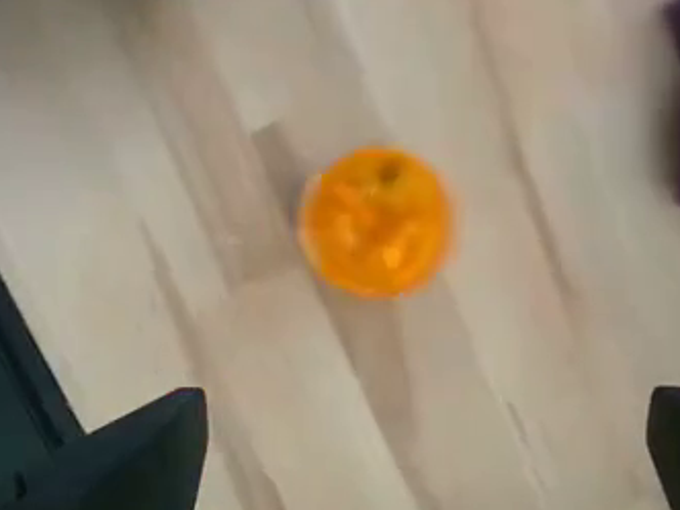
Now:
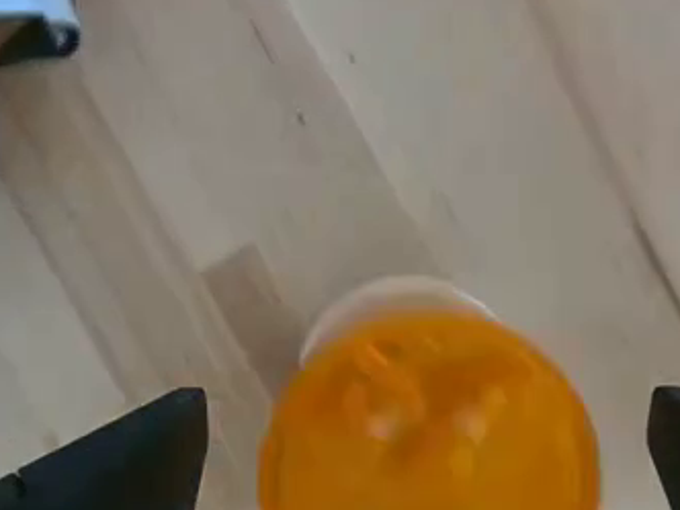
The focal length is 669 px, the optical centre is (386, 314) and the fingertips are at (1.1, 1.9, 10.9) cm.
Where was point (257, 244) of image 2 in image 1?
[284, 121]
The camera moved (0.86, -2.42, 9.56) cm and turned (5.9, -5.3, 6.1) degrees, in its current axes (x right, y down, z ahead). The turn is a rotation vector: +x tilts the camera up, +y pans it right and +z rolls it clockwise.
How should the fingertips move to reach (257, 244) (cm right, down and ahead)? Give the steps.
Match in image 1: (284, 121)
Lens distortion: small
With the camera's turn undone = (284, 121) rotated by (-5.9, 5.3, -6.1) degrees = (333, 203)
Shift in x = 333 - 257 = 76 px
Pixels from centre = 333 - 386 = -53 px
Depth = (focal length * move right - pixels from centre * move ahead) / shift = (669 * 0.86 - (-53) * 9.56) / 76 = (575.34 - (-506.68)) / 76 = 1082.02 / 76 = 14.2 cm
Right of the camera = (x - centre x) * depth / focal length = (257 - 386) * 14.2 / 669 = -2.7 cm
Down from the camera = (y - centre y) * depth / focal length = (244 - 314) * 14.2 / 669 = -1.5 cm
From the fingertips = (right, down, depth) - fingertips = (-2.7, -1.5, 14.2) - (1.1, 1.9, 10.9) = (-3.8, -3.4, 3.3) cm
Between the fingers? no
